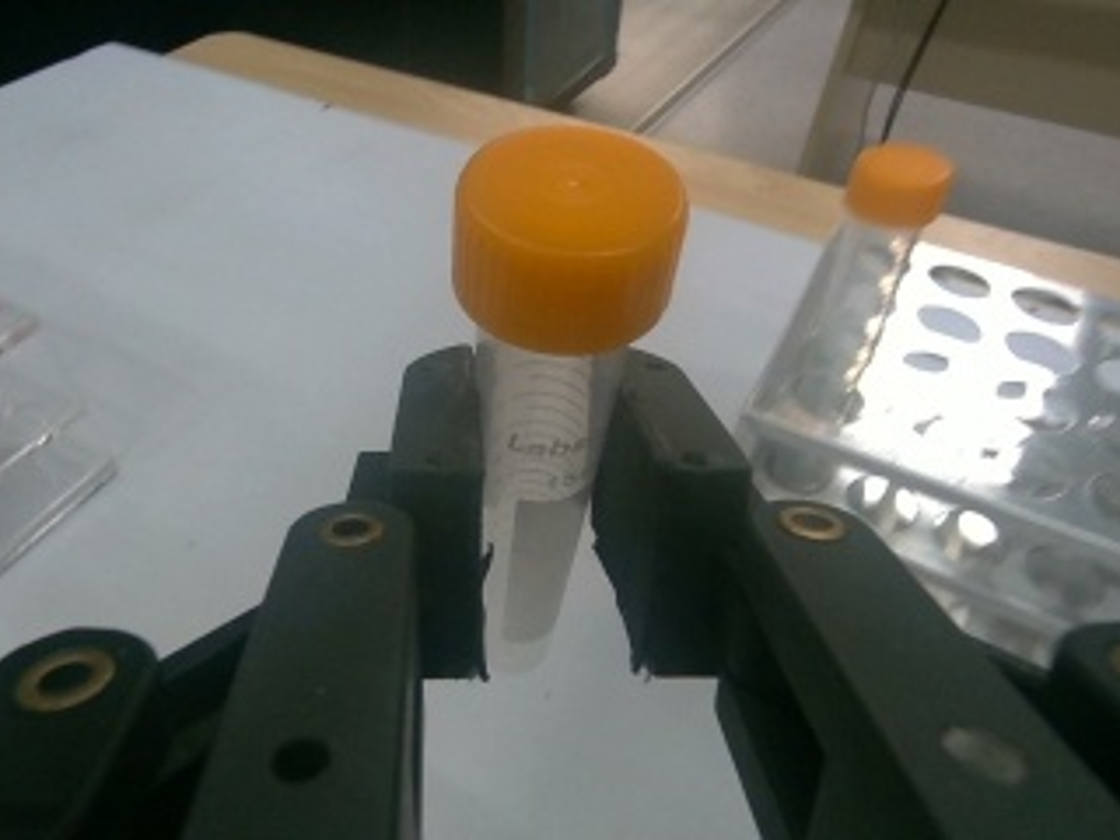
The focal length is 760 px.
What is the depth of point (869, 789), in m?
0.051
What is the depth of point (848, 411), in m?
0.192
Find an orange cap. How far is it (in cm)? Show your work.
Location: (897, 190)
Opposite edges: (889, 226), (909, 144)
Span in pixels = sqrt((909 - 889)^2 + (226 - 144)^2) = 84 px
Real span ≈ 2.0 cm
Distance = focal length * real span / span in pixels = 760 * 2.0 / 84 = 18.1 cm
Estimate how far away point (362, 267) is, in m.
0.359
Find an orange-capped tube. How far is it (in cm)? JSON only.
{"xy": [572, 208], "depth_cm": 6.4}
